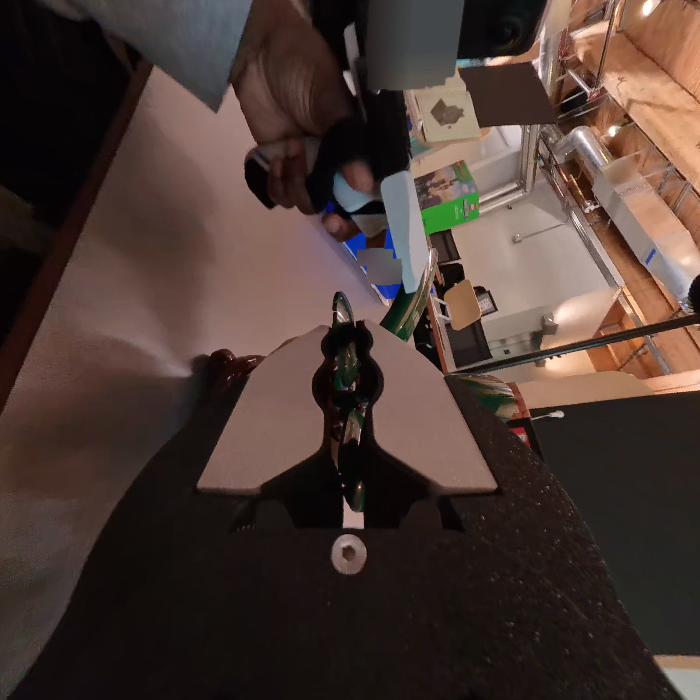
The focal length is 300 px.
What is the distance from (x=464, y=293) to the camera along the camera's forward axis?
84.25 inches

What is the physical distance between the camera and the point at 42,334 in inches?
4.49

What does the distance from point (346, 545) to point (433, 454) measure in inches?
1.15

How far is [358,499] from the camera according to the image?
0.410 feet

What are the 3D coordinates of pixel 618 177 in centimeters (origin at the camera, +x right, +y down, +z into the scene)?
(284.9, -182.4, 315.0)

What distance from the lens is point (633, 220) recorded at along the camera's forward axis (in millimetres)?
2958

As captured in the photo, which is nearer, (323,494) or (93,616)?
(93,616)

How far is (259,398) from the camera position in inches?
3.36

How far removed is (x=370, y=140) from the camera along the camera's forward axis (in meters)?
0.143

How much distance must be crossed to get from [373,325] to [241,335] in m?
0.128

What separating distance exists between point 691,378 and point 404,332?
318.0 centimetres

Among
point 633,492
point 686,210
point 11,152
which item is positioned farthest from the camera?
point 686,210

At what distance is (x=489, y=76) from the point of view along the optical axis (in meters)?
0.997

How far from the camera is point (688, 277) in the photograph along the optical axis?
257.7 cm

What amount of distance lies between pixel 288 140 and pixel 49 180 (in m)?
0.138

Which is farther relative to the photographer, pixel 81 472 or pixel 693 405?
pixel 693 405

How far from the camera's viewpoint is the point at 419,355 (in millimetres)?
104

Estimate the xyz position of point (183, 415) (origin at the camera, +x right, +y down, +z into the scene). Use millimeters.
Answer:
(-89, 36, 158)

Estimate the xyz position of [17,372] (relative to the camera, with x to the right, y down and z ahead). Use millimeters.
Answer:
(-119, 8, 106)

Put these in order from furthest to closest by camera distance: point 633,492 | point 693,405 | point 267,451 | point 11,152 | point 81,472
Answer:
point 693,405 → point 633,492 → point 11,152 → point 81,472 → point 267,451

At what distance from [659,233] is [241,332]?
407.9cm

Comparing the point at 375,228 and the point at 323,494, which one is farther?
the point at 375,228

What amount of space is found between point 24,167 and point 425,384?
240 mm
